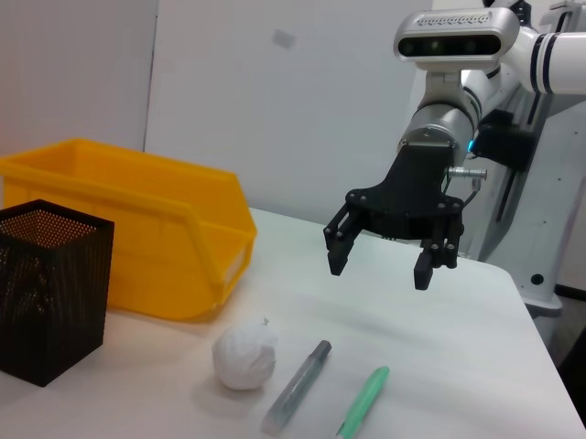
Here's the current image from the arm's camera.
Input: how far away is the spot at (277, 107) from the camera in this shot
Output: ~0.873 m.
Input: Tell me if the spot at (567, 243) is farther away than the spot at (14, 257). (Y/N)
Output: Y.
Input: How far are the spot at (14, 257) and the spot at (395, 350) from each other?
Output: ~0.348 m.
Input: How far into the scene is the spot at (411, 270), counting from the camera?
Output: ~0.756 m.
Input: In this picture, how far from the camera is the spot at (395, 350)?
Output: ~0.545 m.
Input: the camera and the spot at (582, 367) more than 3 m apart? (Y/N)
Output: N.
